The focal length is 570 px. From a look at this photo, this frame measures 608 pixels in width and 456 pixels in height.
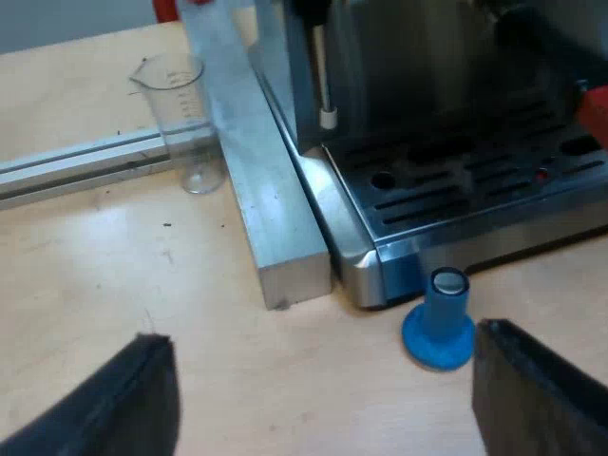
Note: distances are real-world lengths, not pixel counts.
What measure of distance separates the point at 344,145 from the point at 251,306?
5.82 inches

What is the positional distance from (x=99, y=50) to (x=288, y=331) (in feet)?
1.539

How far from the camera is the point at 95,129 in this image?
1.947ft

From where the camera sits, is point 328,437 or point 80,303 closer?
point 328,437

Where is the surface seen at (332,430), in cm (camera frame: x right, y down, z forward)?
(1.3, 12.0, 36.8)

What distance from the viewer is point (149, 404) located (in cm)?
10.1

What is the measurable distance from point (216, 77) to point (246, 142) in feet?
0.345

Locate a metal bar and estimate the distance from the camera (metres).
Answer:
[257, 190], 0.445 metres

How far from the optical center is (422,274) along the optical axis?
0.405 meters

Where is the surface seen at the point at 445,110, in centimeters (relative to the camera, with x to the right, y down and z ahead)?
(11.1, -11.0, 48.1)

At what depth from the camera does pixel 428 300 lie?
1.181ft

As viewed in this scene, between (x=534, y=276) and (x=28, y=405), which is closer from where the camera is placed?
(x=28, y=405)

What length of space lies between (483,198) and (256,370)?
0.202m

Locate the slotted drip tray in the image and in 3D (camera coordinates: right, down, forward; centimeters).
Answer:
(456, 194), at (10.5, -3.5, 41.9)

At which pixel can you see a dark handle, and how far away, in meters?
(536,32), 0.292 meters

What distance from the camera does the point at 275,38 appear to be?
44.2cm

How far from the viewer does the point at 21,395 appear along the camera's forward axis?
39.9 cm

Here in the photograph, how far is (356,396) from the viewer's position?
382 mm

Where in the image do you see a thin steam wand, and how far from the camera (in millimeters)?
[324, 77], 415 millimeters

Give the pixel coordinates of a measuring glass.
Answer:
(180, 114)

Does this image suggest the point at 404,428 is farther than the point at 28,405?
No

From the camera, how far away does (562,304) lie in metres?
0.418

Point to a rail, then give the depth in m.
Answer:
(77, 162), 0.518 m
